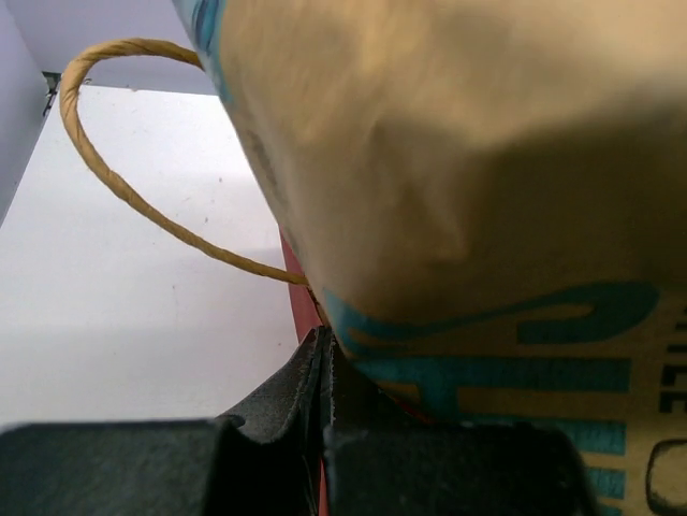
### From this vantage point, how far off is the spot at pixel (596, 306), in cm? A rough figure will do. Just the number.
7

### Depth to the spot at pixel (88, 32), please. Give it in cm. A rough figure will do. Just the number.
54

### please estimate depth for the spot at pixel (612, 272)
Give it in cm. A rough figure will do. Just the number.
6

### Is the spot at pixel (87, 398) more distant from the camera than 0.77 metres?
no

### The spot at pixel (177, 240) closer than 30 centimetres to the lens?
no

